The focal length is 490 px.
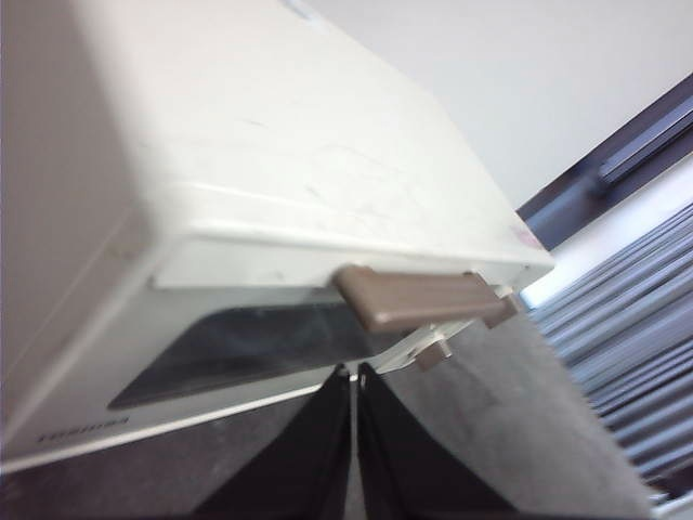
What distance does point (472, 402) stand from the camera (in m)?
0.608

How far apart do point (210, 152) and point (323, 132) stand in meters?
0.082

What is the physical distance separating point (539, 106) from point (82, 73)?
0.890m

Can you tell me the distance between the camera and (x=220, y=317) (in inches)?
7.21

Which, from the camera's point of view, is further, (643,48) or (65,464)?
(643,48)

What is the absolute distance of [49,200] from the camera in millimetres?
151

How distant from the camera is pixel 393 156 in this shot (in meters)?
0.268

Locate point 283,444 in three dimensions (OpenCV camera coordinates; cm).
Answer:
(-1.2, 3.1, 8.2)

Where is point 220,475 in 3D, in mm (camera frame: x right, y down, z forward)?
(-86, 137, 315)

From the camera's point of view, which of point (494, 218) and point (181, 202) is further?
point (494, 218)

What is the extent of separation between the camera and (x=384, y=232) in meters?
0.199

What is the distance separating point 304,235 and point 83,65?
8.0 cm

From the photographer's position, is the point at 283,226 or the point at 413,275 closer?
the point at 283,226

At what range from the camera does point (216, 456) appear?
32.1cm

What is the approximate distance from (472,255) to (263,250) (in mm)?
152

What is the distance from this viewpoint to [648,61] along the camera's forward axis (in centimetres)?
89.3

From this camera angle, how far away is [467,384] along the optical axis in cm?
62.9
